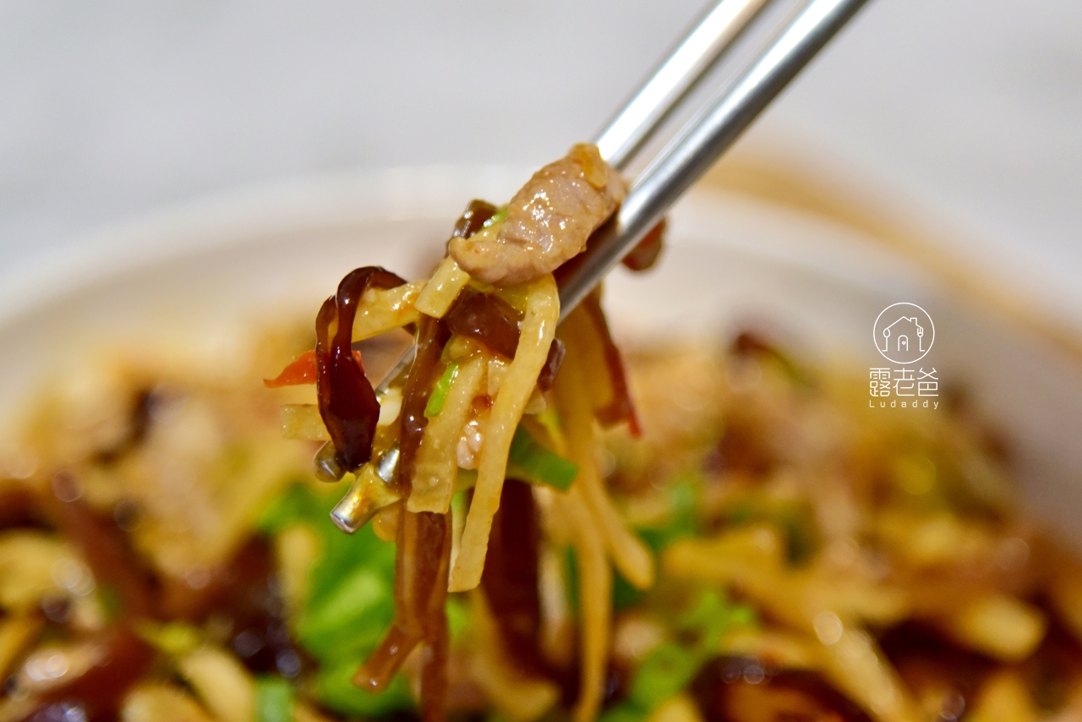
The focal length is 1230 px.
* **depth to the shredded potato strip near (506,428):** 15.5 cm
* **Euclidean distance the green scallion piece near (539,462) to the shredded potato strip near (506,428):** 2.2 cm
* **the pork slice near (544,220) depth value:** 15.6 cm
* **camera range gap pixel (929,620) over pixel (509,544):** 5.1 cm
